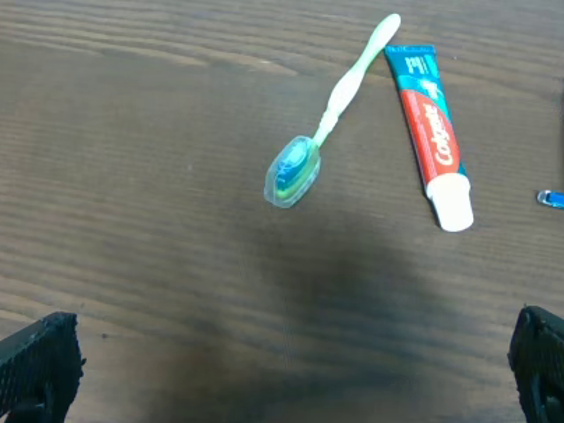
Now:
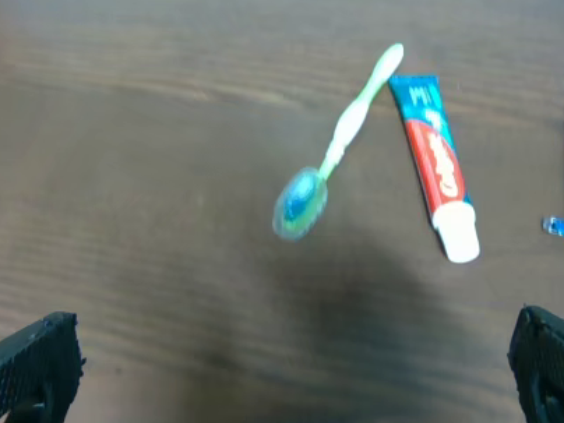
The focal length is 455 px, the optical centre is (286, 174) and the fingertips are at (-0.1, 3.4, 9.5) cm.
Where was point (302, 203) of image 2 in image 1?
[294, 171]
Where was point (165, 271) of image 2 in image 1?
[152, 237]
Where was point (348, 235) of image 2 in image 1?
[340, 203]
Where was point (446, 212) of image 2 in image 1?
[440, 183]
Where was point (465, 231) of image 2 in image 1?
[459, 201]
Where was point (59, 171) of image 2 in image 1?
[43, 134]
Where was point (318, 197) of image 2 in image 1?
[311, 166]
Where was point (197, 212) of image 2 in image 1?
[186, 179]
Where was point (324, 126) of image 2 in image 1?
[317, 94]
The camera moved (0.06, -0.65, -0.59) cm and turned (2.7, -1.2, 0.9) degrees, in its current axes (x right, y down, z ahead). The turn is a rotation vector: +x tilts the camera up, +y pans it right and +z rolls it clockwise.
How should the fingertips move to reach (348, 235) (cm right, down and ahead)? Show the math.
In image 1: (340, 203)
Lens distortion: small
Without the rotation = (340, 203) rotated by (-2.7, 1.2, -0.9) degrees = (351, 224)
Shift in y = 224 - 235 = -11 px
Pixels from centre = 224 - 174 = 50 px
Depth = (focal length × move down - pixels from centre × move ahead) / shift = (455 × (-0.65) - 50 × (-0.59)) / (-11) = (-295.75 - (-29.5)) / (-11) = -266.25 / (-11) = 24.2 cm
Right of the camera = (x - centre x) × depth / focal length = (348 - 286) × 24.2 / 455 = 3.3 cm
Down from the camera = (y - centre y) × depth / focal length = (235 - 174) × 24.2 / 455 = 3.2 cm
Offset = (right, down, depth) - fingertips = (3.3, 3.2, 24.2) - (-0.1, 3.4, 9.5) = (3.4, -0.2, 14.7) cm
Would closing now pinch that exact spot? no
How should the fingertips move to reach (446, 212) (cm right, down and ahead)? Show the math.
In image 1: (440, 183)
Lens distortion: small, but the shift is too small to rely on once the turn is undone
Depth by eye ≈ 23.5 cm
Right of the camera = (x - centre x) × depth / focal length = (446 - 286) × 23.5 / 455 = 8.3 cm
Down from the camera = (y - centre y) × depth / focal length = (212 - 174) × 23.5 / 455 = 2.0 cm
Offset = (right, down, depth) - fingertips = (8.3, 2.0, 23.5) - (-0.1, 3.4, 9.5) = (8.4, -1.4, 14.0) cm
Would closing now pinch that exact spot? no
